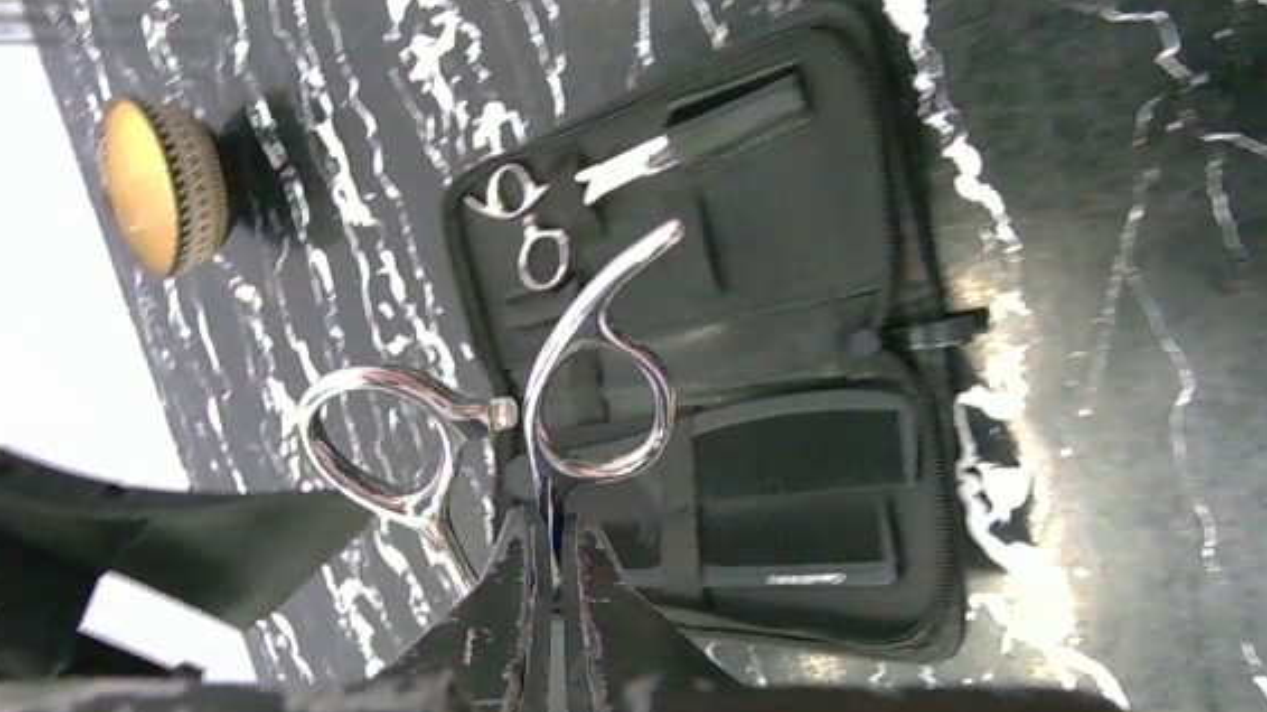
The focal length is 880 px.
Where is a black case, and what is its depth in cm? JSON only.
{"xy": [791, 518], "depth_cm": 31.1}
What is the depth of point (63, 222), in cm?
78.2
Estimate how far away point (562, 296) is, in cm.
38.1
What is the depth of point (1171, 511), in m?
0.250
